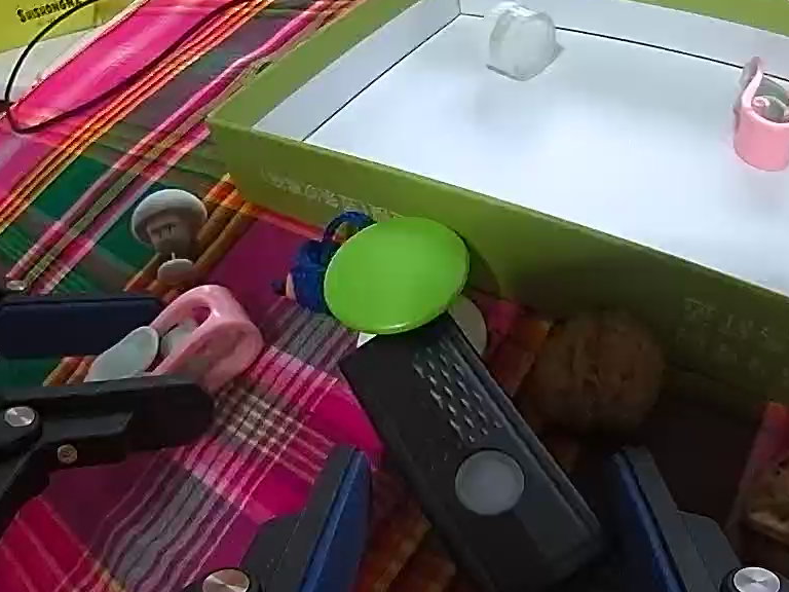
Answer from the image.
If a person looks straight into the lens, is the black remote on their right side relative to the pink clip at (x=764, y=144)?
yes
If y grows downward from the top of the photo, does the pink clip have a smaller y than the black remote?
yes
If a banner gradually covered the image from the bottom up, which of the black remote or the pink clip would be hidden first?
the black remote
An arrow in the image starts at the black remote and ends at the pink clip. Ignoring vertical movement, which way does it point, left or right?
right
